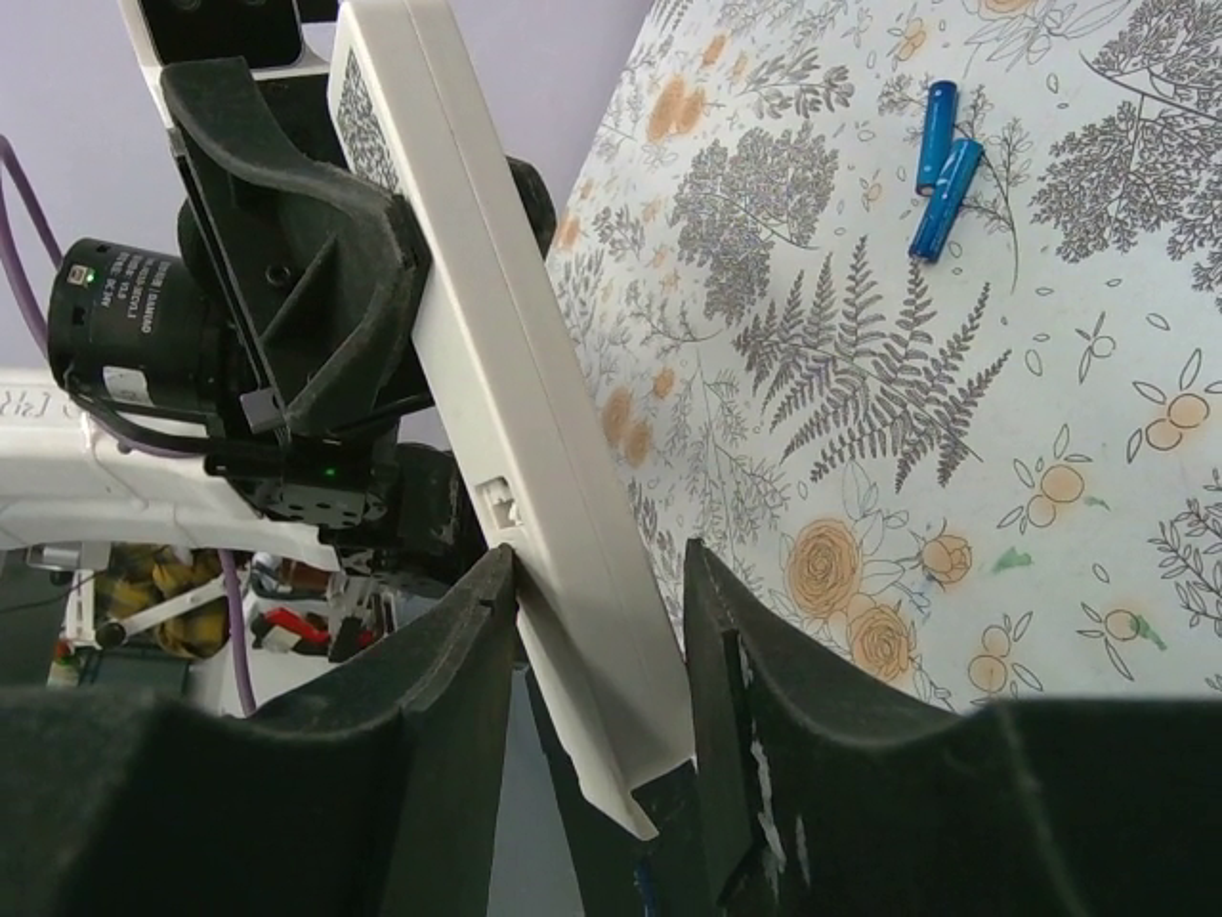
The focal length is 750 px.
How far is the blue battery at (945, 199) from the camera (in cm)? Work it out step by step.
True size ≈ 4.4 cm
Opposite edges: (921, 258), (971, 140)
Size in pixels = √((971 - 921)² + (258 - 140)²) = 128 px
Distance from the camera = focal length × true size / size in pixels = 750 × 4.4 / 128 = 25.8 cm
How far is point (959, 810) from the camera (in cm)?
3.9
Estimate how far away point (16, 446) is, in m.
0.325
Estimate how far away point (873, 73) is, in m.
0.332
